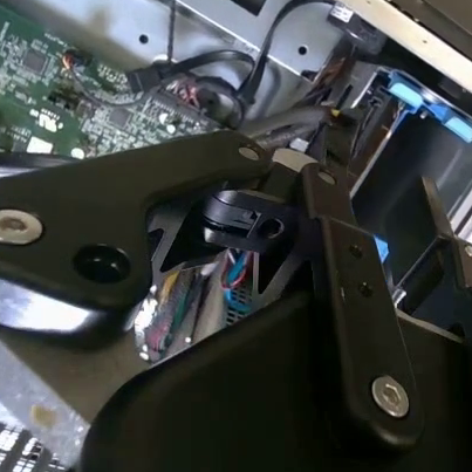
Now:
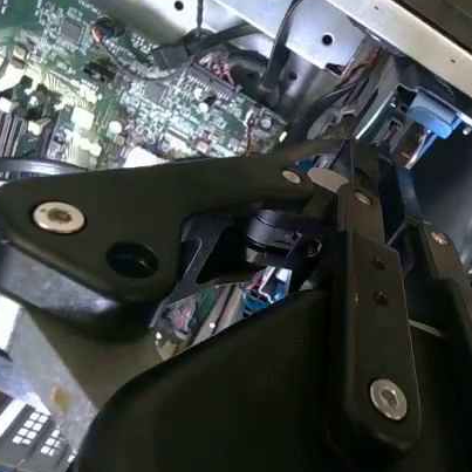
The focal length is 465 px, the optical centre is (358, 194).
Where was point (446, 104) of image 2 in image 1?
[416, 82]
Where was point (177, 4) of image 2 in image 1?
[142, 38]
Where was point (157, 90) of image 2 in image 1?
[122, 117]
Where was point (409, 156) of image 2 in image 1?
[387, 129]
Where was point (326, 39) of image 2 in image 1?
[301, 50]
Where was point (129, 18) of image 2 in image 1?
[95, 50]
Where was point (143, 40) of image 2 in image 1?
[109, 69]
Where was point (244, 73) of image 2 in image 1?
[208, 97]
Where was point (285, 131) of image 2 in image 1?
hidden
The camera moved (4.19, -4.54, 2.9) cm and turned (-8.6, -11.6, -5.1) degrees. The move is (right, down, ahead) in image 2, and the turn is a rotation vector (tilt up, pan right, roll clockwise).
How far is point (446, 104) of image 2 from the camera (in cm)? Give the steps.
Match in image 1: (416, 82)
Lens distortion: small
With the camera's turn undone = (416, 82) rotated by (8.6, 11.6, 5.1) degrees = (535, 7)
Shift in y = 7 - 104 = -97 px
Pixels from centre = 7 - 194 = -187 px
Depth = (focal length * move down - pixels from centre * move ahead) / shift = (465 * (-4.54) - (-187) * 2.9) / (-97) = (-2111.1 - (-542.3)) / (-97) = -1568.8 / (-97) = 16.2 cm
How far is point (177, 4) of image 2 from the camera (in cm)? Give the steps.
Match in image 1: (142, 38)
Lens distortion: small
With the camera's turn undone = (142, 38) rotated by (8.6, 11.6, 5.1) degrees = (255, -45)
Shift in x = 255 - 177 = 78 px
Pixels from centre = 255 - 358 = -103 px
Depth = (focal length * move right - pixels from centre * move ahead) / shift = (465 * 4.19 - (-103) * 2.9) / 78 = (1948.35 - (-298.7)) / 78 = 2247.05 / 78 = 28.8 cm
